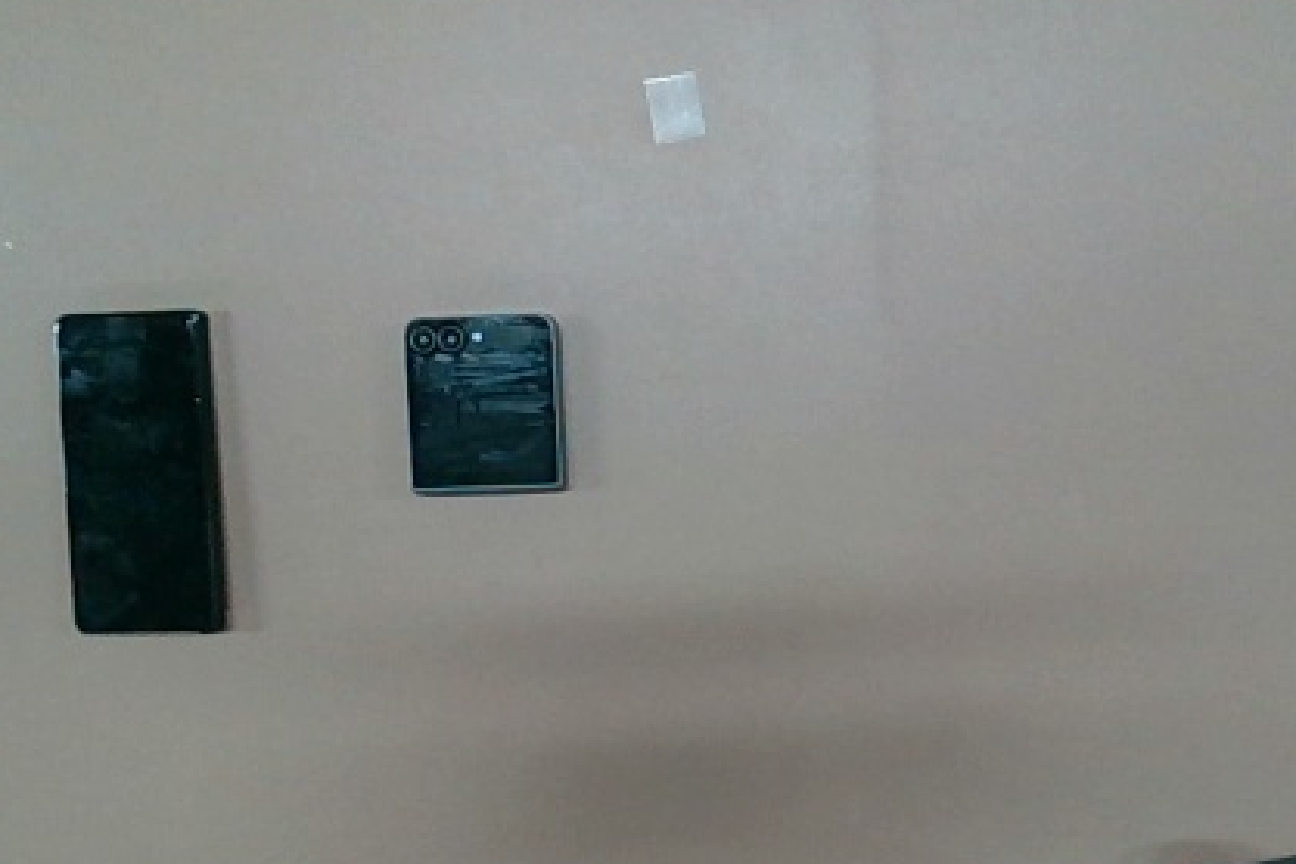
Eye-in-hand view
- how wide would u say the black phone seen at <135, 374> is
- 0.07 m
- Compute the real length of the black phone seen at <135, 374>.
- 0.16 m
